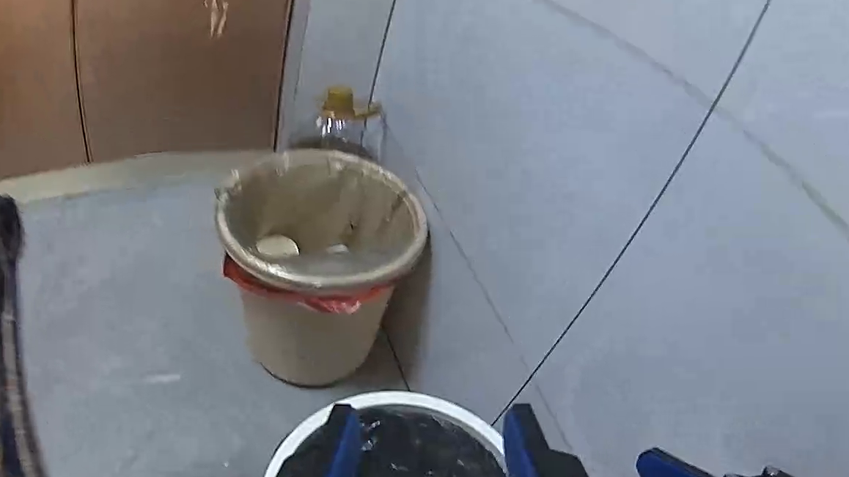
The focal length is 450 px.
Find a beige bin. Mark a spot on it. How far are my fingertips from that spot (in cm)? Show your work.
Where the fingertips would meet: pixel (432, 414), depth ≈ 13.1 cm
Beige bin: pixel (322, 232), depth ≈ 71.4 cm
Ahead = object depth - fingertip depth = 71.4 - 13.1 = 58.3 cm
Right of the fingertips ≈ -18.0 cm
Down from the fingertips ≈ -14.0 cm
Total distance = sqrt(ahead^2 + right^2 + down^2) = sqrt(58.3^2 + (-18.0)^2 + (-14.0)^2) = 62.6 cm
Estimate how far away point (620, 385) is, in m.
0.329
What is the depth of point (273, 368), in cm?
66.7
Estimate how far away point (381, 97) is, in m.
0.723
